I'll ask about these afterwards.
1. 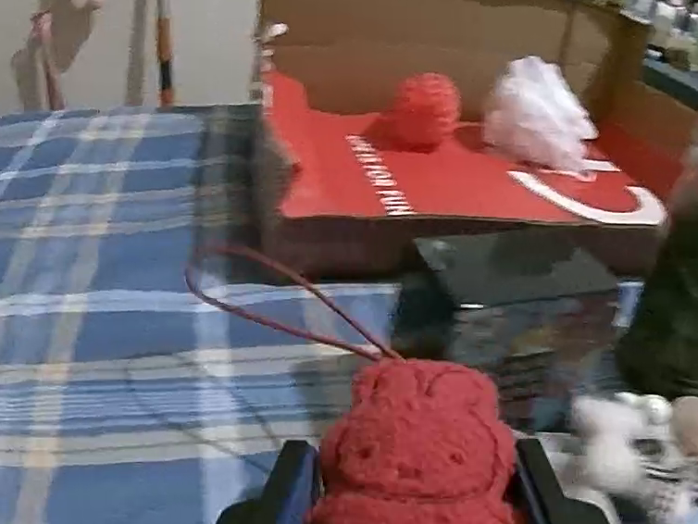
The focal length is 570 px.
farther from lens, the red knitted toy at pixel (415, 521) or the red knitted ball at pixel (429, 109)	the red knitted ball
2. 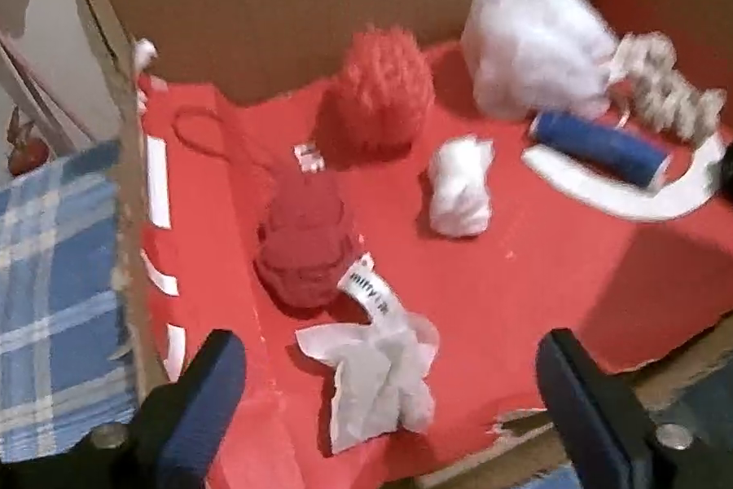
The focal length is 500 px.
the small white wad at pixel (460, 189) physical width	26 mm
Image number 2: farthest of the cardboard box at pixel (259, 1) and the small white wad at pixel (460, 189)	the cardboard box
